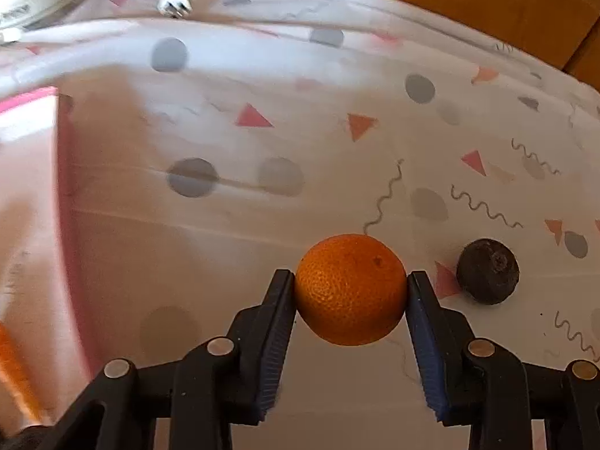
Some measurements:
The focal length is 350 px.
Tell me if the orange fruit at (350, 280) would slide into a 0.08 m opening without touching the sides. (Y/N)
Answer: Y
